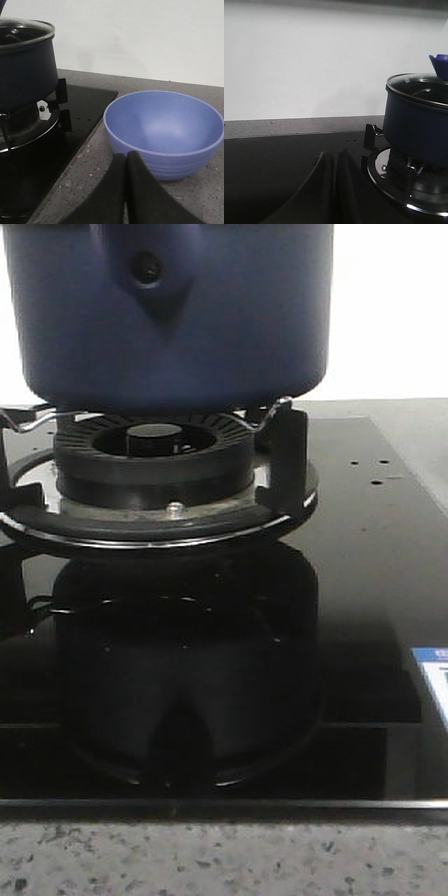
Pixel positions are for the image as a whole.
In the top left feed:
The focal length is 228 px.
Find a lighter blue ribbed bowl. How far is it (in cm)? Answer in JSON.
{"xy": [164, 132], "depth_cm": 34.9}
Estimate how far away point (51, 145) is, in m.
0.341
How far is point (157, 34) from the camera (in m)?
0.545
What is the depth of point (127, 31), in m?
0.558
